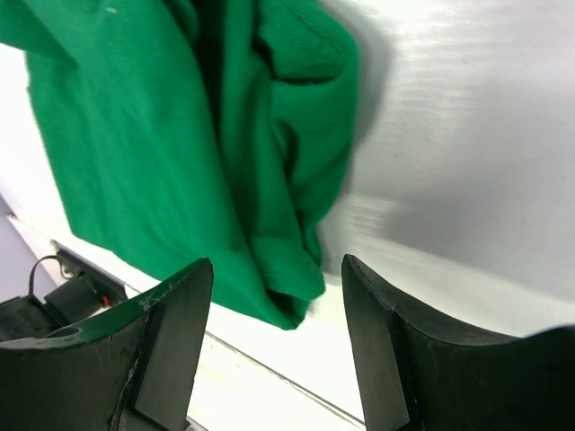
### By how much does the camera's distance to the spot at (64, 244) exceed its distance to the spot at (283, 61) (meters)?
It's 0.419 m farther away.

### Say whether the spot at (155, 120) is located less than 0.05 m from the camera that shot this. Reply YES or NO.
NO

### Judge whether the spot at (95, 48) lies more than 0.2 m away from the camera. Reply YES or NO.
NO

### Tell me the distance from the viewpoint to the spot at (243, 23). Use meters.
It's about 0.109 m away.

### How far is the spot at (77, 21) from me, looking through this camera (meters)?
Approximately 0.112 m.

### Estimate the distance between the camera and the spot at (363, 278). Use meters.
Its depth is about 0.115 m.

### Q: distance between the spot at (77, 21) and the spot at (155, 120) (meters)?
Straight line: 0.039 m.

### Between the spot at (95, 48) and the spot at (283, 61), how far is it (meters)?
0.059 m

